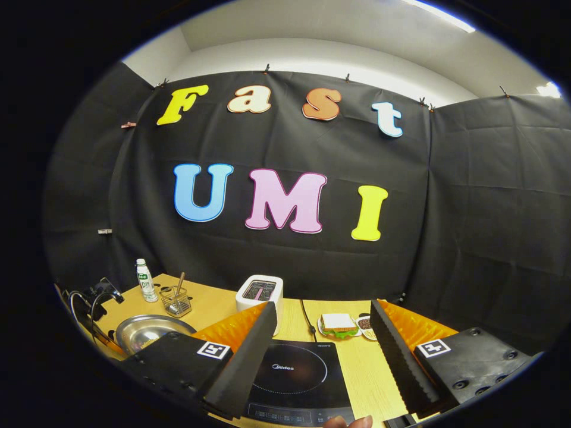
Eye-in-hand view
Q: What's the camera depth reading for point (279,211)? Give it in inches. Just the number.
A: 35.5
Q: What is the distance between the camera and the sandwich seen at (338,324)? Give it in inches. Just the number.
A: 19.3
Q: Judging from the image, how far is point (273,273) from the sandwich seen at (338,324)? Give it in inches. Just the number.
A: 18.6
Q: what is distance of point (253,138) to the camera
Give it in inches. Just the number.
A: 35.5
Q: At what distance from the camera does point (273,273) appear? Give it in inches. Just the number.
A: 35.7
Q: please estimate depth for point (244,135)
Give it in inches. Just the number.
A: 35.5
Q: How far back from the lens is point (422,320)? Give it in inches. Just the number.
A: 3.1
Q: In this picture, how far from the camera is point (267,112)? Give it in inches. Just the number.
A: 35.6
